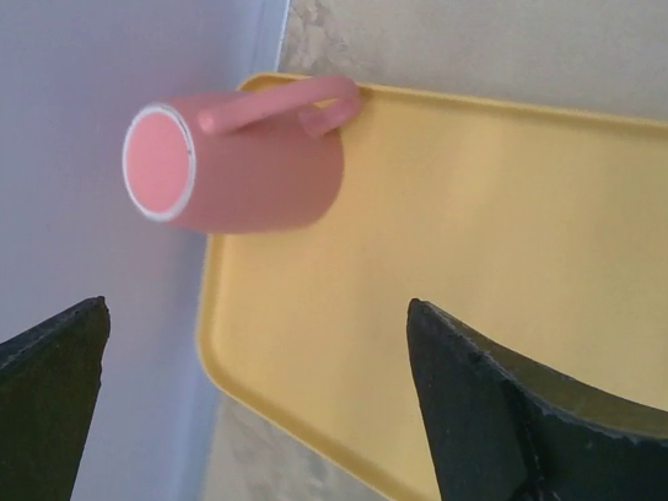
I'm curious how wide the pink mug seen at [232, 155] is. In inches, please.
2.9 in wide.
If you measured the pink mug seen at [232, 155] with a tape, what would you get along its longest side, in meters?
I'd say 0.121 m.
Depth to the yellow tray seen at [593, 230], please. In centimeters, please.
Approximately 23.0 cm.
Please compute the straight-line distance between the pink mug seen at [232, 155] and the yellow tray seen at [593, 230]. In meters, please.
Roughly 0.165 m in a straight line.
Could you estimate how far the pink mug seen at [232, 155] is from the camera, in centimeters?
Close to 24.8 cm.
